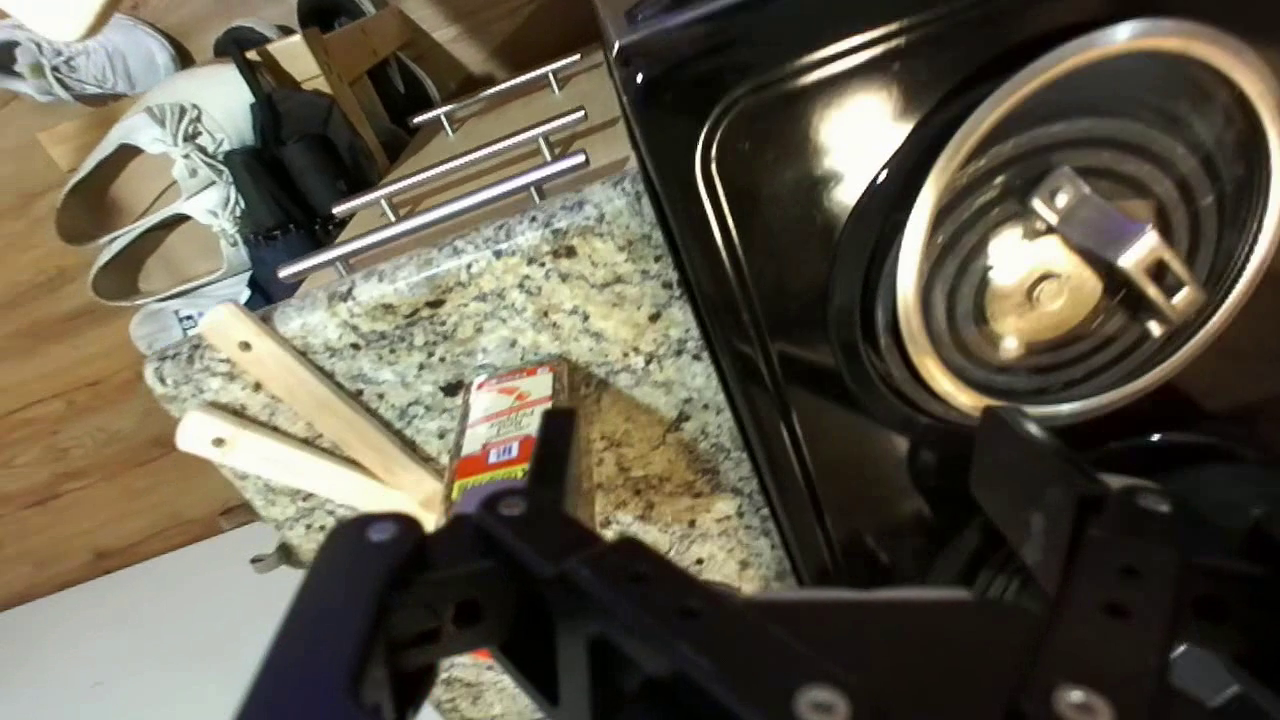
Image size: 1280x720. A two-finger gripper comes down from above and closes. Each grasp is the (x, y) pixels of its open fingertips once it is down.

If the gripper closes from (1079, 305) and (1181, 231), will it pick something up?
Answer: Yes

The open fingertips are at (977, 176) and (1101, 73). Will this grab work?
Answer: No

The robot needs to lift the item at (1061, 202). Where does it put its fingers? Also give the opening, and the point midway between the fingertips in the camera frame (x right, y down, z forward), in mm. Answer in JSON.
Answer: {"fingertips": [[1084, 294], [1166, 224]], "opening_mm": 39, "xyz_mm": [197, -42, 302]}

